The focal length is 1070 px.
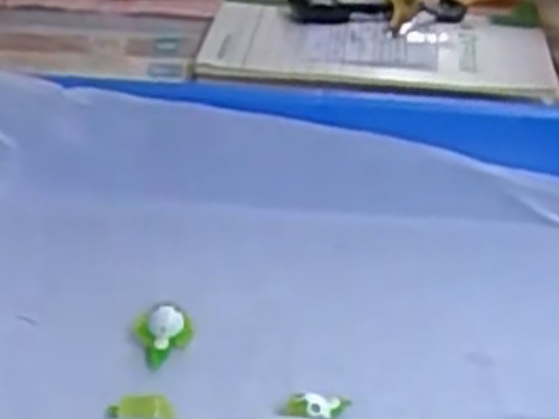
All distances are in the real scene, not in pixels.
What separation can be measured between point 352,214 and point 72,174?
139mm

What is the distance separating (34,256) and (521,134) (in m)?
0.23

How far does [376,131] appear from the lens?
1.682ft

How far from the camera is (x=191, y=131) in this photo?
509 mm

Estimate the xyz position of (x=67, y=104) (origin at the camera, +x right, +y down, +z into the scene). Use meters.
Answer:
(-0.099, -0.049, 0.504)

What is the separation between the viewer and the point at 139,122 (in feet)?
1.67

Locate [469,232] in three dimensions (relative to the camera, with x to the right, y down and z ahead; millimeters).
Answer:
(92, 11, 511)

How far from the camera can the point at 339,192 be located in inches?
20.73

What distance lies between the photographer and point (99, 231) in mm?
507

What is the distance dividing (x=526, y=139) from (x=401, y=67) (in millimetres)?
112

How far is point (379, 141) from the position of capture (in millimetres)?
514

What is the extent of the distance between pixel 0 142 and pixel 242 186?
0.12 metres

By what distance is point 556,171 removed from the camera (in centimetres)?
51.7

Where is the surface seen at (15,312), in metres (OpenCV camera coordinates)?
(-0.114, 0.045, 0.461)

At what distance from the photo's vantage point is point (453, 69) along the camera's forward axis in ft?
1.97

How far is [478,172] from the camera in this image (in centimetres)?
52.3

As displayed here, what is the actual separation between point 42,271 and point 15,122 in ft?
0.25

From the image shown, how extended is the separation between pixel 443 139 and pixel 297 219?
81 millimetres
